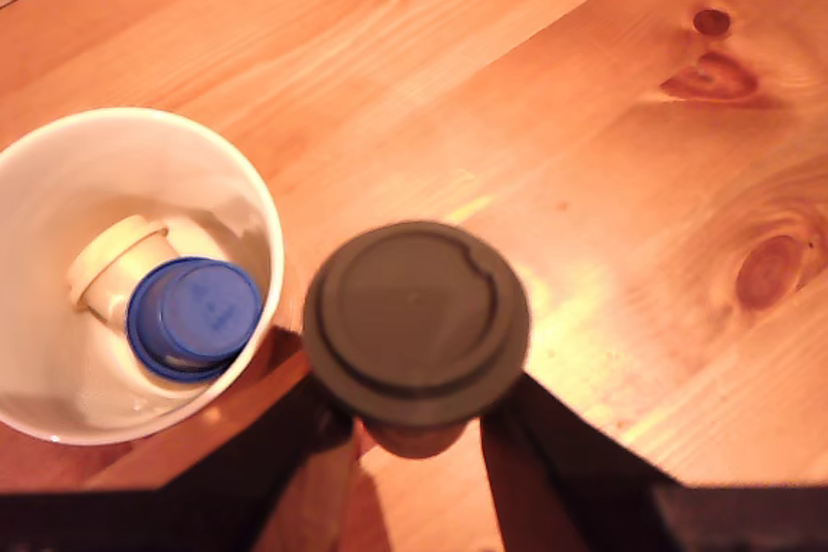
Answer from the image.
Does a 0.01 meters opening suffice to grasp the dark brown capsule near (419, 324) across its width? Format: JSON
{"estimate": false}
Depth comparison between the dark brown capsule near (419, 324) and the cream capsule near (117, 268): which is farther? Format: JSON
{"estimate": "cream capsule"}
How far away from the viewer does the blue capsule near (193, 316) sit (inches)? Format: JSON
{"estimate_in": 6.0}
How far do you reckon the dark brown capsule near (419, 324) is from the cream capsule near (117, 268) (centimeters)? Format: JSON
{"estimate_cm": 13.5}
